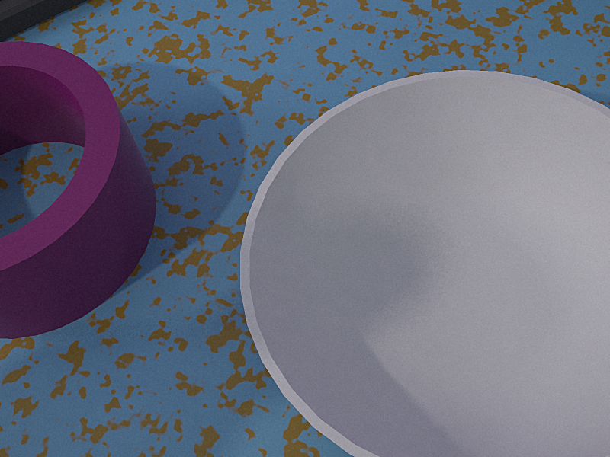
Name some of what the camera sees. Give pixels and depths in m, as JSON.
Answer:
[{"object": "bowl", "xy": [441, 270], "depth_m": 0.281}]

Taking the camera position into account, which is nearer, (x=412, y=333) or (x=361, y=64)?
(x=412, y=333)

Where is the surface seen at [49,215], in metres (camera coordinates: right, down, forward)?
(-0.082, -0.004, 0.256)

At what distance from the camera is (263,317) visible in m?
0.244

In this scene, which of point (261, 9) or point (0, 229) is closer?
point (0, 229)

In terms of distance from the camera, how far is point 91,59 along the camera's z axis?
1.157ft

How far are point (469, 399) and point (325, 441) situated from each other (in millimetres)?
49

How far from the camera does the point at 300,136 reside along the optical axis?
271mm

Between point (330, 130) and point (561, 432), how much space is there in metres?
0.123

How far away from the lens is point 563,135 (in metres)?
0.275

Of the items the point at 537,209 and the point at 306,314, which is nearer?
the point at 306,314

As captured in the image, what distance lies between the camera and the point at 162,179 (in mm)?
317

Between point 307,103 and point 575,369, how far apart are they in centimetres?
14.9

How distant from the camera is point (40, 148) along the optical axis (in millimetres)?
331

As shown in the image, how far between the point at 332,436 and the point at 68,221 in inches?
4.26

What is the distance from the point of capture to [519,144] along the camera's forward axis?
284 millimetres

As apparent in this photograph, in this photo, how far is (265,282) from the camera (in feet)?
0.835

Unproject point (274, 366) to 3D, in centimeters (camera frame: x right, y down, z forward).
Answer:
(-0.9, 4.0, 23.1)
